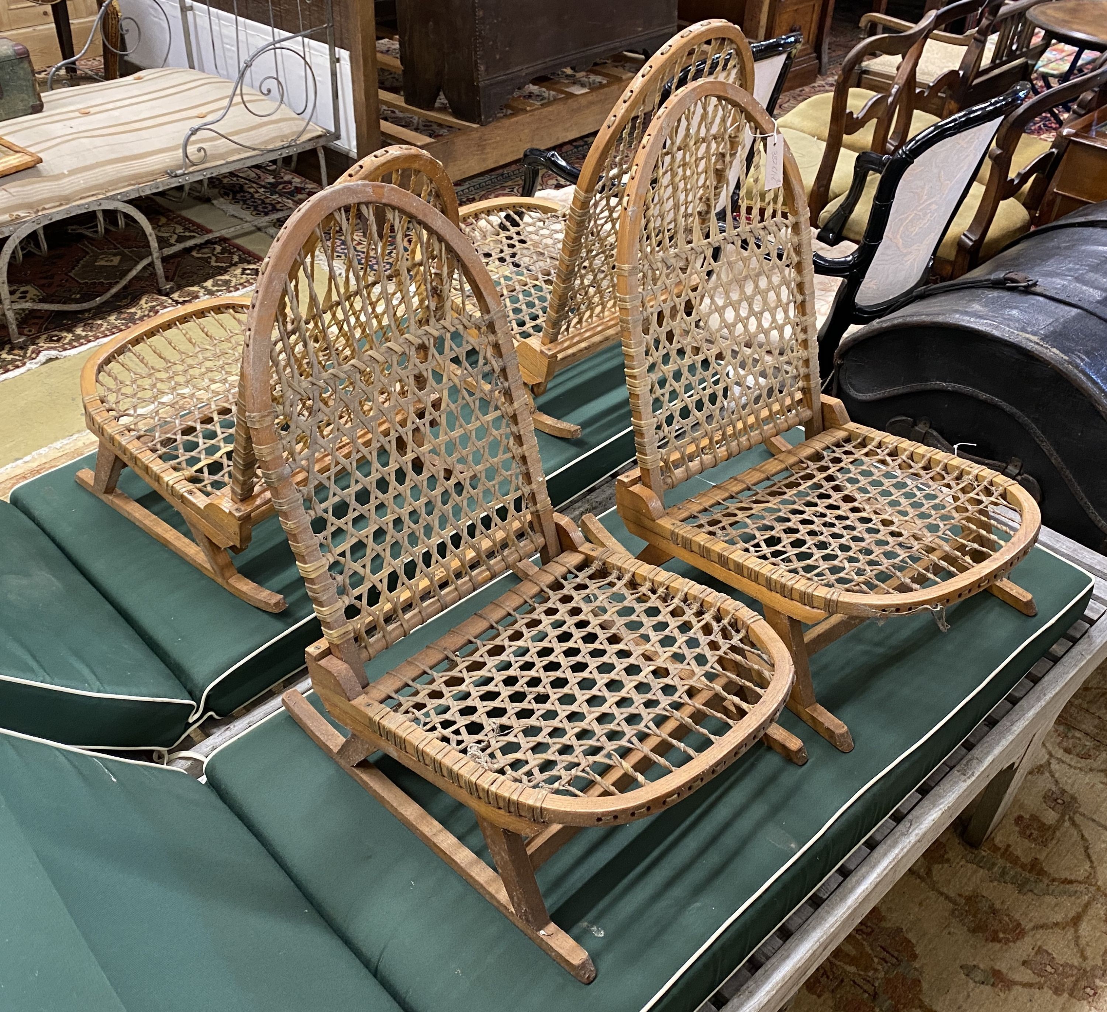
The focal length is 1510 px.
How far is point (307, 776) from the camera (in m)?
1.762
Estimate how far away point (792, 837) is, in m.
1.703
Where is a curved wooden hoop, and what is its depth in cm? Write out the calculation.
Position in the image: (262, 385)
Opposite edges: (332, 651), (375, 183)
Size in the image = √((375 − 332)² + (651 − 183)²) = 470 px
Physical size ≈ 49.7 cm
Depth = focal length × physical size / size in the image = 1510 × 49.7 / 470 = 159.7 cm
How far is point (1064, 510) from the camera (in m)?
2.247
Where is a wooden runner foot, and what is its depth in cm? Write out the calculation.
Position in the image: (454, 846)
Opposite edges: (281, 698), (593, 968)
Size in the image = √((593 − 281)² + (968 − 698)²) = 413 px
Physical size ≈ 44.7 cm
Depth = focal length × physical size / size in the image = 1510 × 44.7 / 413 = 163.4 cm
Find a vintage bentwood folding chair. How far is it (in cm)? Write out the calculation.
Position in the image: (458, 520)
Opposite edges: (292, 216), (591, 974)
Size in the image = √((591 − 292)² + (974 − 216)²) = 815 px
Physical size ≈ 93.0 cm
Depth = focal length × physical size / size in the image = 1510 × 93.0 / 815 = 172.3 cm
